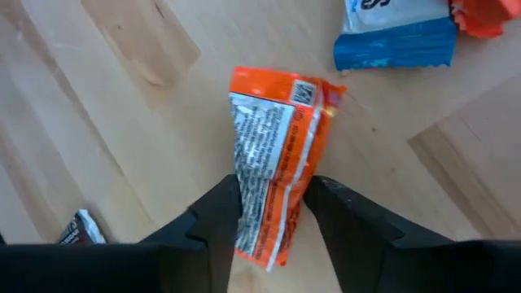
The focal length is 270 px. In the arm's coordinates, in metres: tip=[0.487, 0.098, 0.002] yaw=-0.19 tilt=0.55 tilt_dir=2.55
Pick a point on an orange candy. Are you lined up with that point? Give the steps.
Orange candy: at (273, 232)
Spot straight below the gripper: (284, 189)
Error right in the image ≈ 0.001 m
Error up in the image ≈ -0.012 m
Image right, in the arm's axes = (cos(yaw), sin(yaw)) = (cos(-0.19), sin(-0.19)) = (0.982, -0.189)
Image up, in the arm's axes = (-sin(yaw), cos(yaw)) = (0.189, 0.982)
Move = error right * image right + error up * image up = 0.001 * (0.982, -0.189) + (-0.012) * (0.189, 0.982) = (-0.001, -0.012) m
Goal = tip + move = (0.487, 0.098) + (-0.001, -0.012) = (0.486, 0.086) m
Distance to move = sqrt((-0.001)^2 + (-0.012)^2) = 0.012 m
Lined up (within 0.02 m)? 0.012 < 0.02, so yes
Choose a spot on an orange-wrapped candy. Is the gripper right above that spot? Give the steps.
Orange-wrapped candy: at (275, 138)
Spot straight below the gripper: (284, 189)
Error right in the image ≈ 0.004 m
Error up in the image ≈ 0.023 m
Image right, in the arm's axes = (cos(yaw), sin(yaw)) = (cos(-0.19), sin(-0.19)) = (0.982, -0.189)
Image up, in the arm's axes = (-sin(yaw), cos(yaw)) = (0.189, 0.982)
Move = error right * image right + error up * image up = 0.004 * (0.982, -0.189) + 0.023 * (0.189, 0.982) = (0.008, 0.022) m
Goal = tip + move = (0.487, 0.098) + (0.008, 0.022) = (0.495, 0.120) m
Distance to move = sqrt(0.008^2 + 0.022^2) = 0.023 m
Lined up (within 0.02 m)? 0.023 >= 0.02, so no
